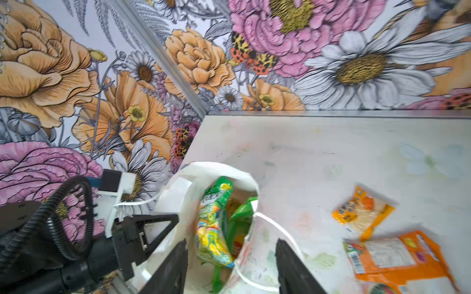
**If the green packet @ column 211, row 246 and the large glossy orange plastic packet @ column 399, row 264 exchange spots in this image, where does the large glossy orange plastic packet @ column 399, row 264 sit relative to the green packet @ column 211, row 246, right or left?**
left

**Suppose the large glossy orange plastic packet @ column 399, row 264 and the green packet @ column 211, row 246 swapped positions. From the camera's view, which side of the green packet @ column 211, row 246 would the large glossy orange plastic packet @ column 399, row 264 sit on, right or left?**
left

